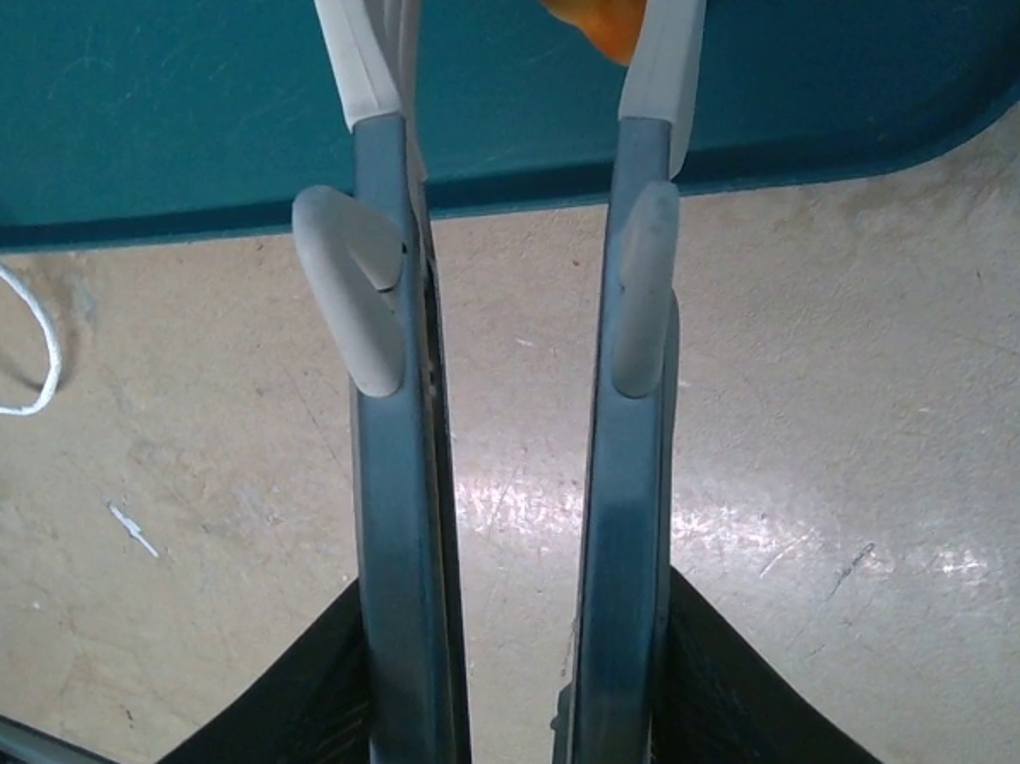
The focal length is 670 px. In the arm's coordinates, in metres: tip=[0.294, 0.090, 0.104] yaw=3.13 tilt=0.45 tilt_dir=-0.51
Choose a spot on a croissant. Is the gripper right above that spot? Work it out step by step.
Croissant: at (583, 9)
Going straight down, the gripper lands at: (518, 600)
Error right in the picture ~ -0.014 m, ignoring height (the point only appears right of the landing spot because of the viewpoint)
Error up in the picture ~ 0.092 m
Picture right, in the arm's axes = (cos(yaw), sin(yaw)) = (cos(3.13), sin(3.13)) = (-1.000, 0.012)
Picture up, in the arm's axes = (-sin(yaw), cos(yaw)) = (-0.012, -1.000)
Move = error right * picture right + error up * picture up = -0.014 * (-1.000, 0.012) + 0.092 * (-0.012, -1.000) = (0.013, -0.092) m
Goal = tip + move = (0.294, 0.090) + (0.013, -0.092) = (0.307, -0.002) m
Distance to move = sqrt(0.013**2 + (-0.092)**2) = 0.093 m
Lined up (within 0.02 m)? 0.093 >= 0.02, so no
